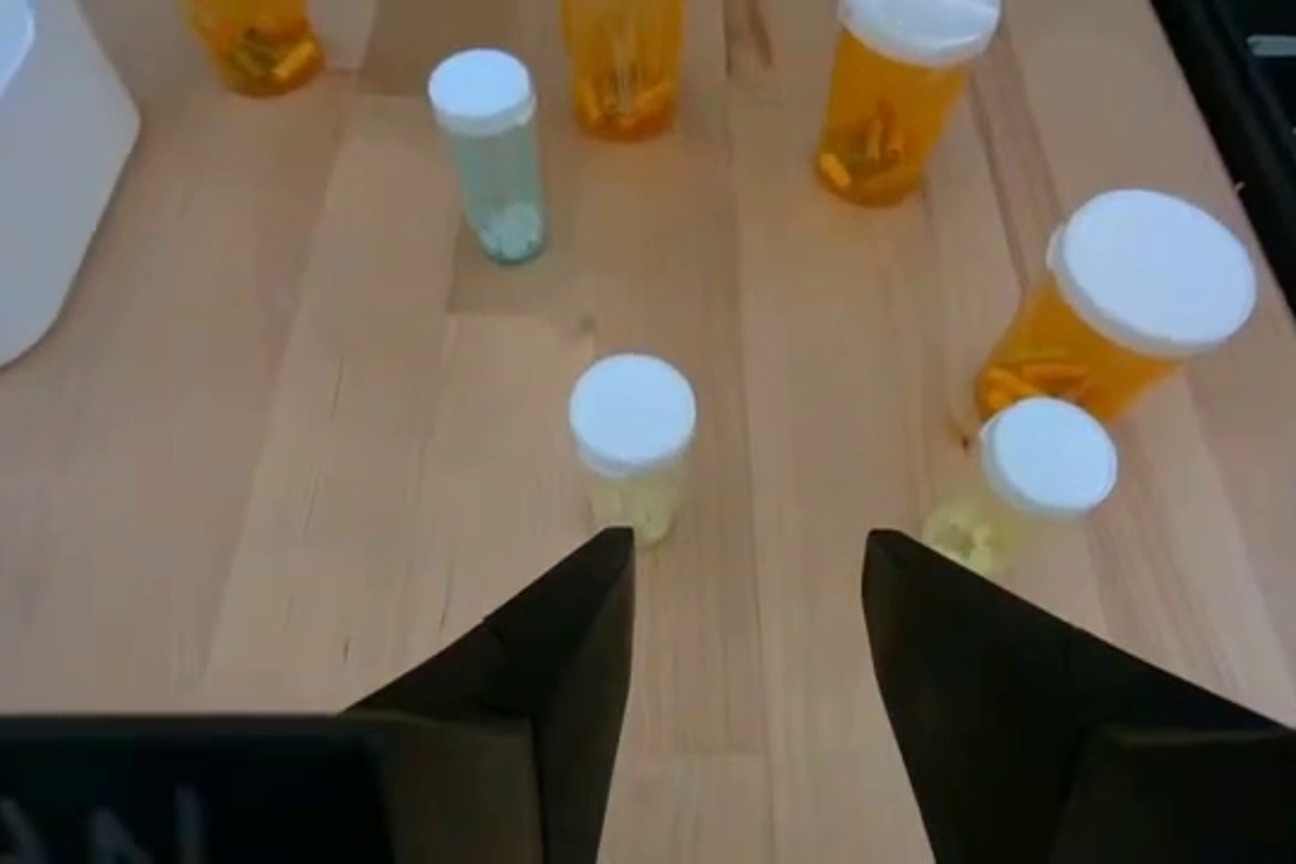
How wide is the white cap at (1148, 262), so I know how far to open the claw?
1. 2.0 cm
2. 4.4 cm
2
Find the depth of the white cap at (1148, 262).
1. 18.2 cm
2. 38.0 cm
1
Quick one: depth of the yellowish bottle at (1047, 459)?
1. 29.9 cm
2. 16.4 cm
2
